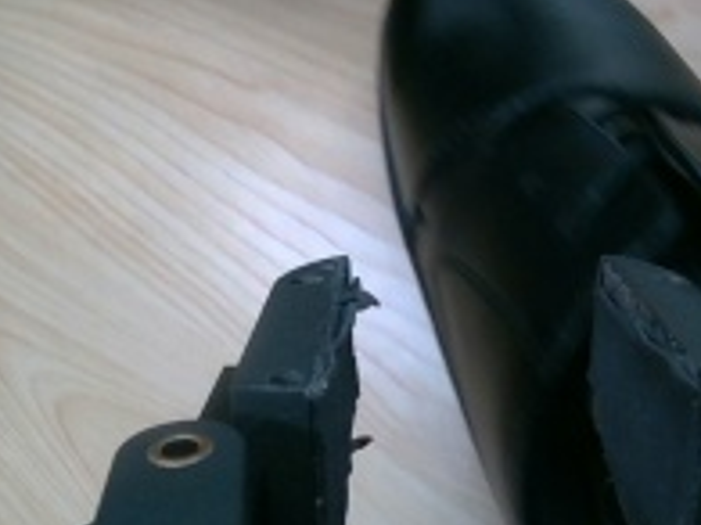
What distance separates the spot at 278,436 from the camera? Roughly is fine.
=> 7 centimetres or so.
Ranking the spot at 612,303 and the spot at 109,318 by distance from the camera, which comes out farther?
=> The spot at 109,318 is the farther one.
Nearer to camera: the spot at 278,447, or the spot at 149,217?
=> The spot at 278,447, it seems.
